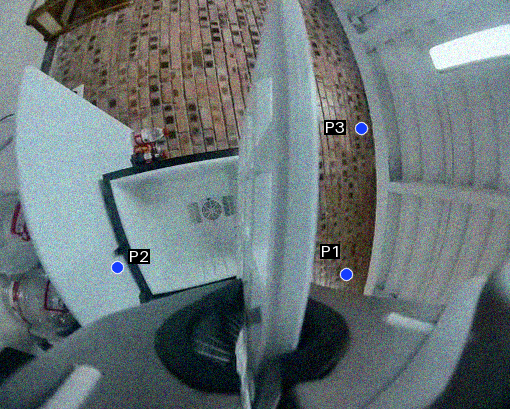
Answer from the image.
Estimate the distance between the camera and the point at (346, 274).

124.7 cm

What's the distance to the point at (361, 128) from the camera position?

99.8 cm

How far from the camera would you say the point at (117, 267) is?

31.3 cm

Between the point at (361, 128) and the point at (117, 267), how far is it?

159.2 cm

